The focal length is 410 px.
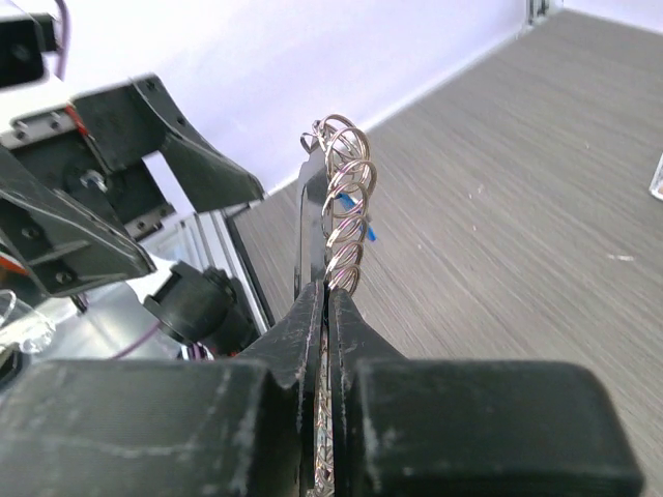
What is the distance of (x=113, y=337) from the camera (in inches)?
25.52

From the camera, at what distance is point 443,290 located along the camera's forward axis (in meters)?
0.480

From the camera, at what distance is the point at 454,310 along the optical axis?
1.513 feet

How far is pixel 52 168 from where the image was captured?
0.246 meters

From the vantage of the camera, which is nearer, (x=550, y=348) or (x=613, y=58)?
(x=550, y=348)

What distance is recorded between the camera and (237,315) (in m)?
0.515

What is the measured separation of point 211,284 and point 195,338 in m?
0.061

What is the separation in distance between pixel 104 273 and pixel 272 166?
1.869 feet

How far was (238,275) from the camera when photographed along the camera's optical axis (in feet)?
2.040

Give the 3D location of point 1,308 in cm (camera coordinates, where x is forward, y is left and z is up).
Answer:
(67.3, 55.6, -10.1)

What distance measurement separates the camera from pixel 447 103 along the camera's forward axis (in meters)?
0.678

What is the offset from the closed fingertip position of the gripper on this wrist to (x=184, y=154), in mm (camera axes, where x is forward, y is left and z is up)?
(118, 95, 80)

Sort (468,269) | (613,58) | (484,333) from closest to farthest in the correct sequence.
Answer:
(484,333)
(468,269)
(613,58)

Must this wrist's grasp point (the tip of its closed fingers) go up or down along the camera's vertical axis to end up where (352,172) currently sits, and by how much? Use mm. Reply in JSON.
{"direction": "up", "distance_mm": 43}

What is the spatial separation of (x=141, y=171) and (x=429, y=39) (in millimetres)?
628

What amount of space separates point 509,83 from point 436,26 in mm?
177

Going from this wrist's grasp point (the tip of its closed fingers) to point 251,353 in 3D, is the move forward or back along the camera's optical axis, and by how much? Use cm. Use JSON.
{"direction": "back", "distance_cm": 6.4}

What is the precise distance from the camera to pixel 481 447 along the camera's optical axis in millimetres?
31

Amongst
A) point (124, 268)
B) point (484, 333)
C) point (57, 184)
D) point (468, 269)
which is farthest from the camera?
point (468, 269)

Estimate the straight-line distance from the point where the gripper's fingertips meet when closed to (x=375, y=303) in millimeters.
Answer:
363

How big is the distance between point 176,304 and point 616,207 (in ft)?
1.655

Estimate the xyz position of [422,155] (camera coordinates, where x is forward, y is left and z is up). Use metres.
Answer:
(0.626, -0.138, 0.142)

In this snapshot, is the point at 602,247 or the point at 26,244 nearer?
the point at 26,244

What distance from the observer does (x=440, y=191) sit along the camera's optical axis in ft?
1.875

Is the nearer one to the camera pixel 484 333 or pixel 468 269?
pixel 484 333

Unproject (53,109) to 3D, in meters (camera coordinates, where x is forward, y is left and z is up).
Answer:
(0.249, 0.174, 0.086)
